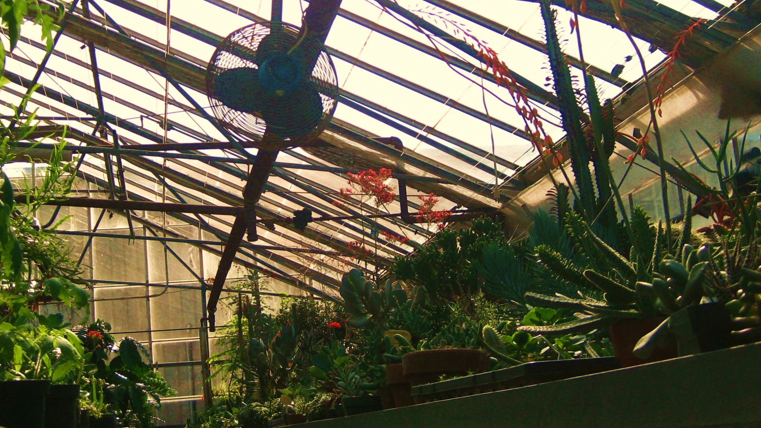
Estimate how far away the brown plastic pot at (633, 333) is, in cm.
112.4
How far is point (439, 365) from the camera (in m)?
2.029
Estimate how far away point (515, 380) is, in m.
1.188
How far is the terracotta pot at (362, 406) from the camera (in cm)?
286.9
